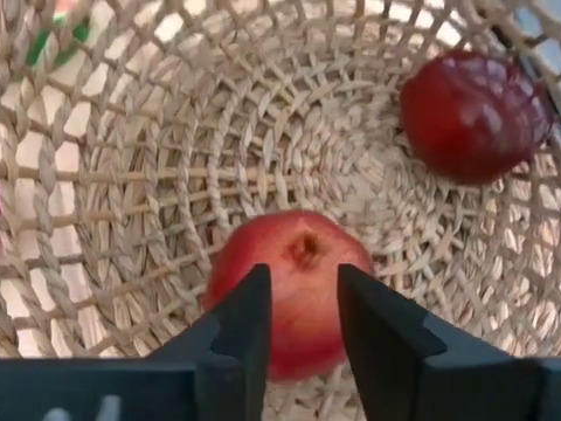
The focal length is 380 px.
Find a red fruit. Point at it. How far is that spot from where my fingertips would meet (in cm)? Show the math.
Where the fingertips would meet: pixel (312, 278), depth ≈ 10.9 cm
Red fruit: pixel (477, 116), depth ≈ 22.9 cm
Ahead = object depth − fingertip depth = 22.9 − 10.9 = 12.0 cm
Right of the fingertips ≈ 11.1 cm
Down from the fingertips ≈ -7.7 cm
Total distance = √(ahead² + right² + down²) = √(12.0² + 11.1² + (-7.7)²) = 18.1 cm
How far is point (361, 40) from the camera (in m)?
0.283
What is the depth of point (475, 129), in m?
0.230
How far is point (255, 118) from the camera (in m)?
0.268
